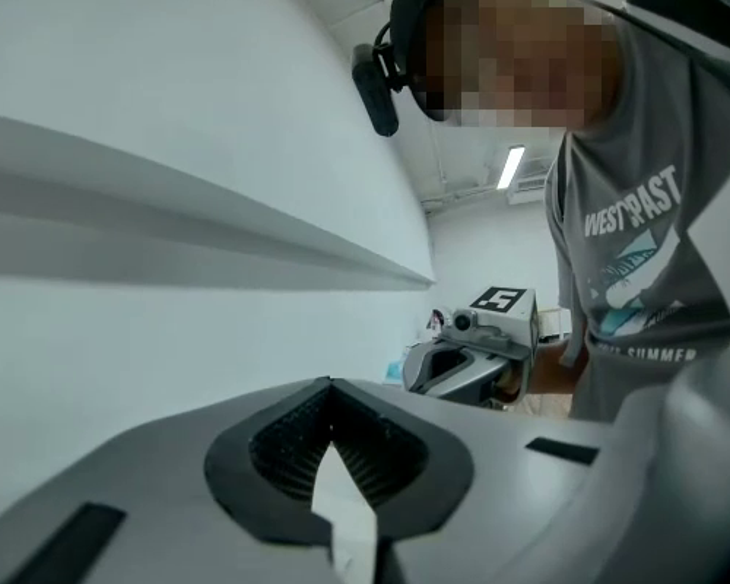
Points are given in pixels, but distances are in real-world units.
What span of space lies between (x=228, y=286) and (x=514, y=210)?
4933mm

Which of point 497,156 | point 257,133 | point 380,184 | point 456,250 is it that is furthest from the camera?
point 456,250

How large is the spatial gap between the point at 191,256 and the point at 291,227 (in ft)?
0.789

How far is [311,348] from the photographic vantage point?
2.345 ft

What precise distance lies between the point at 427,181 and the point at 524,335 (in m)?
3.637

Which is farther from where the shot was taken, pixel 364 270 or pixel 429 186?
pixel 429 186

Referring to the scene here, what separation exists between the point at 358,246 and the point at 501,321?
2.054ft

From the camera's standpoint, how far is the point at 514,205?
12.492 feet

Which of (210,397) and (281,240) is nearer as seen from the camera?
(210,397)

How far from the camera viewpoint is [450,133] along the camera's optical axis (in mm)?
2317

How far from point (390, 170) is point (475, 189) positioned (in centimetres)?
272.6

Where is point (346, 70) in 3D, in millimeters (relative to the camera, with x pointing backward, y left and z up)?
(-1043, 64, 1459)

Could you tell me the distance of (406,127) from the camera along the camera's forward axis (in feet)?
6.681

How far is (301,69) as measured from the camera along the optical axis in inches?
20.40

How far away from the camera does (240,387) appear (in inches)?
17.31

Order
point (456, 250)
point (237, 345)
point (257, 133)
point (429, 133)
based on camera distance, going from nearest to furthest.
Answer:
point (257, 133)
point (237, 345)
point (429, 133)
point (456, 250)

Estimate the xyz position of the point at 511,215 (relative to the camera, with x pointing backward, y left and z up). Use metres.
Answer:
(-3.835, -2.902, 1.409)

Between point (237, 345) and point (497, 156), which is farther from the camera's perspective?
point (497, 156)

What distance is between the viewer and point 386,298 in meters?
1.552

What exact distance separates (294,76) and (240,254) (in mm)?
593

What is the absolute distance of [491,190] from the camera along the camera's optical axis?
353.8 cm

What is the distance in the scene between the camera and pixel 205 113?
0.225 m

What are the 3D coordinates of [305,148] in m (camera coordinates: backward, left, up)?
(-0.505, 0.151, 0.390)
